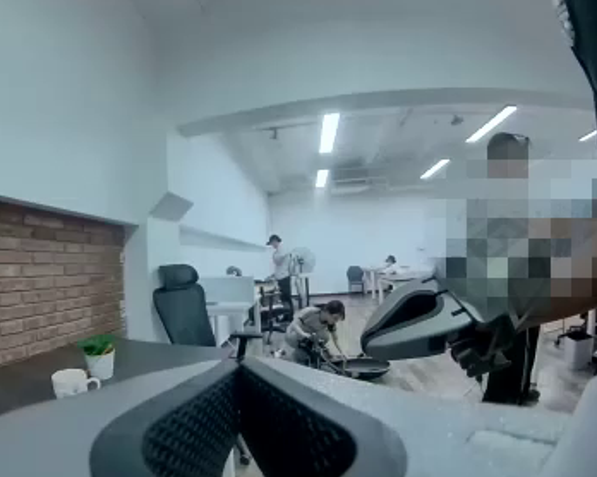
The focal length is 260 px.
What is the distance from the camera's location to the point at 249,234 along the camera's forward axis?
4.524m

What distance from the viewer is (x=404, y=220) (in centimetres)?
633.1

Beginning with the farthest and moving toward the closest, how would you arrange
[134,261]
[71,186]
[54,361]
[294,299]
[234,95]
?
1. [294,299]
2. [234,95]
3. [134,261]
4. [71,186]
5. [54,361]

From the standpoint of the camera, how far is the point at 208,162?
2.878m

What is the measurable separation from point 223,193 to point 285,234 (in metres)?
3.011

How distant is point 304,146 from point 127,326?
14.828ft

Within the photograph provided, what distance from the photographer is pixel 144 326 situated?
139.1 centimetres

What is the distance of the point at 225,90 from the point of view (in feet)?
5.123

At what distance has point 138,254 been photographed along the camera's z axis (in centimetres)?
141.9

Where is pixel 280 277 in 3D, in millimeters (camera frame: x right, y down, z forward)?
(-295, 658, 4381)

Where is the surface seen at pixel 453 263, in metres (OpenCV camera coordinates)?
(0.166, 0.027, 0.267)

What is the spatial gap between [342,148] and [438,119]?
1.938 m

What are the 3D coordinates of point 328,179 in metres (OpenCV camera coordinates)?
(0.750, -1.430, 6.275)

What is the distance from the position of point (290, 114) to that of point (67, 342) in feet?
6.269

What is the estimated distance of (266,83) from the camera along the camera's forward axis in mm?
1550

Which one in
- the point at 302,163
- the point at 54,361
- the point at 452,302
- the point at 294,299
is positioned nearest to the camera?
the point at 452,302

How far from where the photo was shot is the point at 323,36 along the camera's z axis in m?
1.544

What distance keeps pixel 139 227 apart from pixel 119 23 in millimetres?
1441

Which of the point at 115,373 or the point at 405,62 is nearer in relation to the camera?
the point at 115,373

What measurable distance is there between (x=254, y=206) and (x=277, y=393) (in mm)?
5102

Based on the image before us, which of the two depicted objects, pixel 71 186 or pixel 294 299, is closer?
pixel 71 186

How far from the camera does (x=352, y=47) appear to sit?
152.6 cm

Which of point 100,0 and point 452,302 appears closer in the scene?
point 452,302
